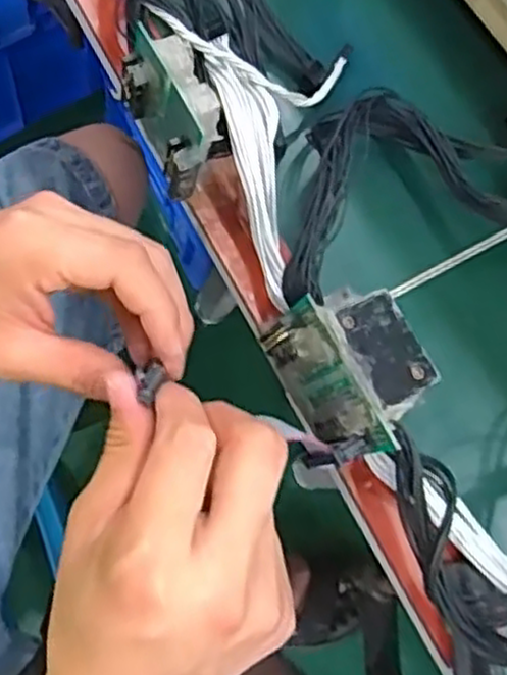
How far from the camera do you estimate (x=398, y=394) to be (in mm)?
289

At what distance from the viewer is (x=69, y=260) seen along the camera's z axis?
0.275m

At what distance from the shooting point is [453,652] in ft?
1.148

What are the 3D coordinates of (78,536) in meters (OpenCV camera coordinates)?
(-0.066, 0.072, 0.285)

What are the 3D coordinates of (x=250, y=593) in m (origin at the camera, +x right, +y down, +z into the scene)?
(-0.003, 0.081, 0.263)

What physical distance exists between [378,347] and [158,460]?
9.3 cm

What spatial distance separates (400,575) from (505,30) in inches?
10.94

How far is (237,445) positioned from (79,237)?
96mm

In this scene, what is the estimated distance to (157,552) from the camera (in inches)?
9.86

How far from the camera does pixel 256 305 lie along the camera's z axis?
1.203 feet

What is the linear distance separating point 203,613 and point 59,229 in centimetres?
14.1

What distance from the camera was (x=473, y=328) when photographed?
39.1 centimetres

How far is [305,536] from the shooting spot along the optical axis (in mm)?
1050

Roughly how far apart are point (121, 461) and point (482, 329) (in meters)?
0.197

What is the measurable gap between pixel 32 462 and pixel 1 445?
41mm

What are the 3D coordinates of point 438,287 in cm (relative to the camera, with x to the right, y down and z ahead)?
(9.2, -2.8, 39.0)

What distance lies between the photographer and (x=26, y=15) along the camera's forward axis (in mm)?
815

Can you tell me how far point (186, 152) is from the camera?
31.1cm
